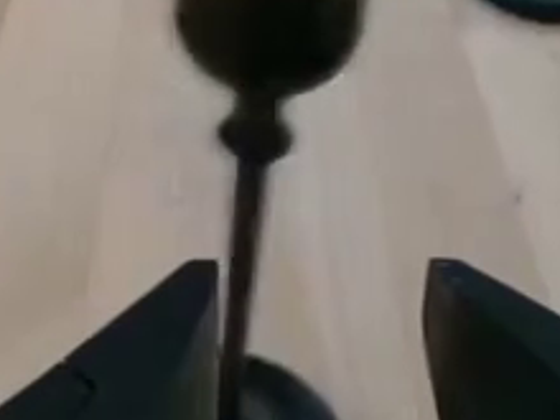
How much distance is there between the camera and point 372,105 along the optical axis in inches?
12.10

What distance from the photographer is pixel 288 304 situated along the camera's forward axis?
0.25 m

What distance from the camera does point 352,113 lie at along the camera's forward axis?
0.30 meters

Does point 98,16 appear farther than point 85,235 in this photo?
Yes

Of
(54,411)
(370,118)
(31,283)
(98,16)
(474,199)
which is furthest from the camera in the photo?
(98,16)

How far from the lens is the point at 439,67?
325mm

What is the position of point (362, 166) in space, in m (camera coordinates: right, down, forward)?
(0.028, -0.015, 0.286)

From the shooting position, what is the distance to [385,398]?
0.23m

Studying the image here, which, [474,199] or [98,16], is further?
[98,16]

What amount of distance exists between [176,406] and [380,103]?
0.24m

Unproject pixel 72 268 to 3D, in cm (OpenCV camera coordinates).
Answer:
(-6.3, 1.7, 24.7)

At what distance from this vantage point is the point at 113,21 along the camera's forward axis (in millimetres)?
325

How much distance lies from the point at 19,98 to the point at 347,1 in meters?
0.23

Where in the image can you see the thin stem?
[240,260]

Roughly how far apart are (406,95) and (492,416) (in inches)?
9.31

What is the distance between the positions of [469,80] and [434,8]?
0.150ft

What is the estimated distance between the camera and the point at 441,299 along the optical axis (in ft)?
0.32

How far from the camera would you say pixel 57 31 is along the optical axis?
0.32 meters
